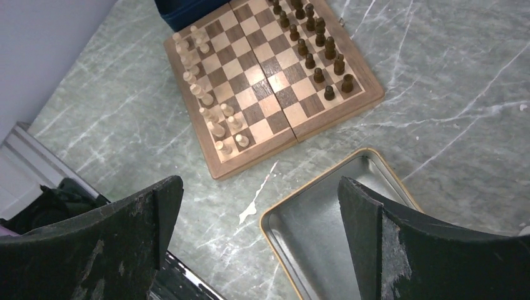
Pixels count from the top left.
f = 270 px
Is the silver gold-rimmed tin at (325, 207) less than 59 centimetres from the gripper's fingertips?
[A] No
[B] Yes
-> [B]
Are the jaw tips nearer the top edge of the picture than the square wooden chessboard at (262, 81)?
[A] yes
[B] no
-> [B]
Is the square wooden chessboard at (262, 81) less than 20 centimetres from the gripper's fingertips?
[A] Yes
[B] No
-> [B]
